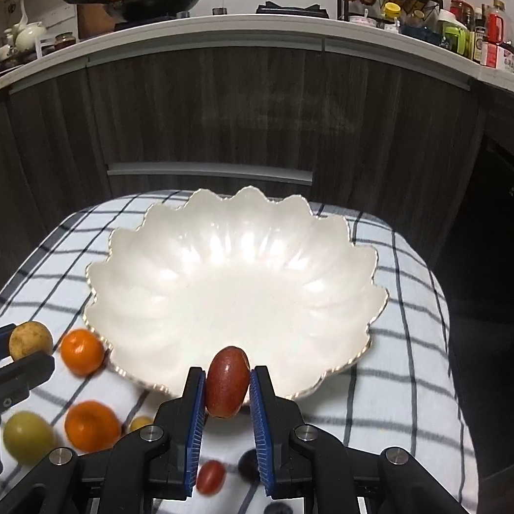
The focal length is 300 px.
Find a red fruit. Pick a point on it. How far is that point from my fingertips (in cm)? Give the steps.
Where the fingertips would meet: pixel (230, 377), depth ≈ 12.9 cm
Red fruit: pixel (227, 375), depth ≈ 11.4 cm
Forward = object depth - fingertip depth = 11.4 - 12.9 = -1.5 cm
Right of the fingertips ≈ -0.1 cm
Down from the fingertips ≈ -0.5 cm
Total distance = sqrt(forward^2 + right^2 + down^2) = sqrt((-1.5)^2 + (-0.1)^2 + (-0.5)^2) = 1.6 cm
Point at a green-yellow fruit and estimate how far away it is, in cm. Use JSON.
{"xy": [27, 435], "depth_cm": 17.9}
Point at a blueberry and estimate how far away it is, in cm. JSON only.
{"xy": [248, 466], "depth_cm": 19.1}
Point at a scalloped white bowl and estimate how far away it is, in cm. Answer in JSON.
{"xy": [273, 280], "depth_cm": 34.3}
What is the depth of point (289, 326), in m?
0.296
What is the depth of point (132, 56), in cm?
53.8
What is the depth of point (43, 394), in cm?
24.8
